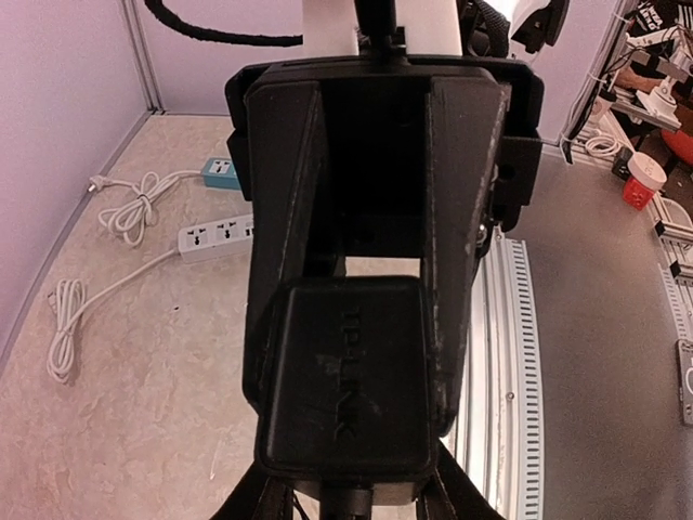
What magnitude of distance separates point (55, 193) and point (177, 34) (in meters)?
0.441

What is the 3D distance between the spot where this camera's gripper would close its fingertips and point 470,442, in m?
0.419

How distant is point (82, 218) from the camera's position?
61.5 cm

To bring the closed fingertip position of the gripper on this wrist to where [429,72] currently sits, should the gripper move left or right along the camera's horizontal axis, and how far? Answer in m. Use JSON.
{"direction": "right", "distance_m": 0.019}

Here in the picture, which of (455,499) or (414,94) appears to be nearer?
(455,499)

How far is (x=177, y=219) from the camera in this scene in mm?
621

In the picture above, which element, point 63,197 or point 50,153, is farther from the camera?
point 63,197

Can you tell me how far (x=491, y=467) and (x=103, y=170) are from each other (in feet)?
2.920

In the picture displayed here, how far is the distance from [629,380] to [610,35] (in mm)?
654

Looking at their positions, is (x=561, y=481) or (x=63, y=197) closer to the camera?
(x=561, y=481)

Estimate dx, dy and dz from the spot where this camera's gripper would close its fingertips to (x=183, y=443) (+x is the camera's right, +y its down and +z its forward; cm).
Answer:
(-21.0, 18.1, 32.4)

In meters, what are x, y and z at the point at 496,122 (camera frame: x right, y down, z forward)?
(0.033, -0.030, 0.076)

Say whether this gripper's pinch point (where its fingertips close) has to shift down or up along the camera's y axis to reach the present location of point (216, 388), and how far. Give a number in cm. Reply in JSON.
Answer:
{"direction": "down", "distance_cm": 11.7}

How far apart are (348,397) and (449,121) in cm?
6.0

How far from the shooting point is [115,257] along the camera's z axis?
570 millimetres

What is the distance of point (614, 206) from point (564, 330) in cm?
38.1

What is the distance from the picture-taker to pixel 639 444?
1.374 feet

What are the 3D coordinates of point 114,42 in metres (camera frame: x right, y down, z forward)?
(-0.509, -0.475, 0.631)

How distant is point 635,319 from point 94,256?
962 millimetres

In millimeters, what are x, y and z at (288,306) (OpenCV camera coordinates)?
(-10, 8, 64)

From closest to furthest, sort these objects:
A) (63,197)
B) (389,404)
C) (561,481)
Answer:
(389,404) → (561,481) → (63,197)

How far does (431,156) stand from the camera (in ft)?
0.246

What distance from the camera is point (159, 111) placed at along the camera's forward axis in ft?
2.827

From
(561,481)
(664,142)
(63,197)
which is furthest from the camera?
(664,142)

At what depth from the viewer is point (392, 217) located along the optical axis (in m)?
0.120

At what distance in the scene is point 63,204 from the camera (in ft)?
1.972

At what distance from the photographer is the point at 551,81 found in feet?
2.258
